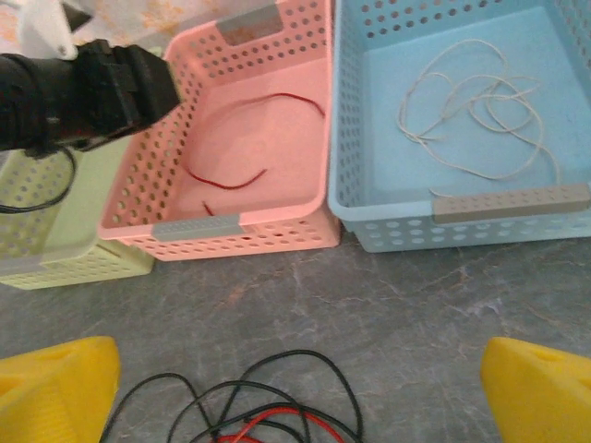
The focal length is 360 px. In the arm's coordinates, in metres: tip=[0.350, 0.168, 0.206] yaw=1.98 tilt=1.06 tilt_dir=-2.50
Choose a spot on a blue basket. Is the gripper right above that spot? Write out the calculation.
Blue basket: at (382, 174)
Spot straight below the gripper: (405, 410)
Error right in the picture ≈ 0.010 m (as if seen from straight overhead; perspective puts the point's pixel left of the landing spot)
Error up in the picture ≈ 0.196 m
Picture right, in the arm's axes = (cos(yaw), sin(yaw)) = (cos(1.98), sin(1.98)) = (-0.398, 0.917)
Picture up, in the arm's axes = (-sin(yaw), cos(yaw)) = (-0.917, -0.398)
Move = error right × picture right + error up × picture up = 0.010 × (-0.398, 0.917) + 0.196 × (-0.917, -0.398) = (-0.184, -0.069) m
Target = tip + move = (0.350, 0.168) + (-0.184, -0.069) = (0.166, 0.099) m
Distance to move = √((-0.184)² + (-0.069)²) = 0.197 m
Lined up (within 0.02 m)? 0.197 ≥ 0.02, so no
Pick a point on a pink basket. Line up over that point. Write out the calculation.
Pink basket: at (261, 53)
Spot straight below the gripper: (405, 410)
Error right in the picture ≈ -0.111 m
Error up in the picture ≈ 0.403 m
Picture right, in the arm's axes = (cos(yaw), sin(yaw)) = (cos(1.98), sin(1.98)) = (-0.398, 0.917)
Picture up, in the arm's axes = (-sin(yaw), cos(yaw)) = (-0.917, -0.398)
Move = error right × picture right + error up × picture up = -0.111 × (-0.398, 0.917) + 0.403 × (-0.917, -0.398) = (-0.325, -0.262) m
Target = tip + move = (0.350, 0.168) + (-0.325, -0.262) = (0.025, -0.094) m
Distance to move = √((-0.325)² + (-0.262)²) = 0.417 m
Lined up before the move (within 0.02 m)? 0.417 ≥ 0.02, so no
